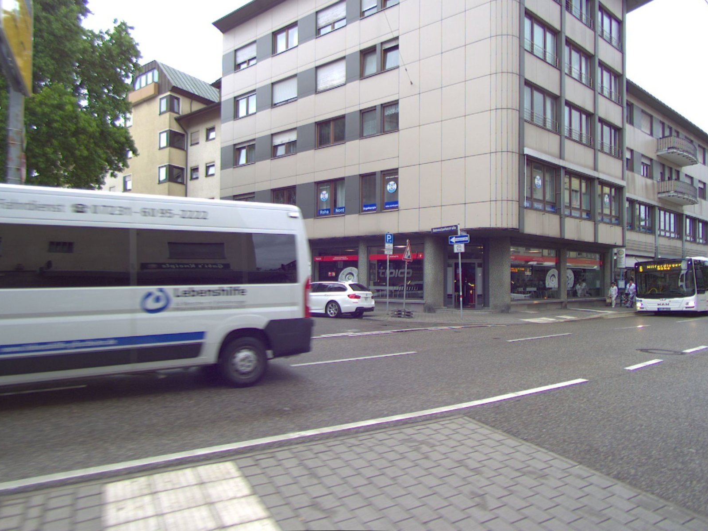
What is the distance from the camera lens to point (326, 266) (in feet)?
20.8

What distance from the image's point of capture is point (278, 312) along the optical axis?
19.7ft

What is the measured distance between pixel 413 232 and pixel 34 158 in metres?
16.8

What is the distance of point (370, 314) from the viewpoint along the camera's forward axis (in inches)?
664

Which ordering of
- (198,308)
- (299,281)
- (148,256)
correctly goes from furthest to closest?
(299,281), (198,308), (148,256)

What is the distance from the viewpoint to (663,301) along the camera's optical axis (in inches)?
863

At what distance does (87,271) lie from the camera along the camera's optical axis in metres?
4.86

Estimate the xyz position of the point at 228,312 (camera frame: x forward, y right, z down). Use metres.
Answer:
(5.67, -1.65, 0.59)

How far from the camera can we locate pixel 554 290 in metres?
23.9

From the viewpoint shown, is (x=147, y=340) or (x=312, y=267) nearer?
(x=147, y=340)

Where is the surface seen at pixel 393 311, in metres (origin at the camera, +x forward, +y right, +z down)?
(17.39, 1.55, 1.77)

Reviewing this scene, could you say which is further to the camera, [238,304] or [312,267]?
[312,267]

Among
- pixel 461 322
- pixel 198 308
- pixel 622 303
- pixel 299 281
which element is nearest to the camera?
pixel 198 308

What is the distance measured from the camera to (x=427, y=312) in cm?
1818

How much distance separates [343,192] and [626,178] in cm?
1995

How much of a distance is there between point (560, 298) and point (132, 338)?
23285mm

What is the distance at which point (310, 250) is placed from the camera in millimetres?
6370

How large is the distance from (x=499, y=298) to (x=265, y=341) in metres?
16.5

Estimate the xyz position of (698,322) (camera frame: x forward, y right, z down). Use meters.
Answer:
(14.97, 11.52, 1.85)

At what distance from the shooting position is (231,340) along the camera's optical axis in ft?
18.4

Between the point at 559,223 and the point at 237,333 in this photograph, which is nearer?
the point at 237,333

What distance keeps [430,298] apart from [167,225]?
16.1m

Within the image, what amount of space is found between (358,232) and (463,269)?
22.2 feet
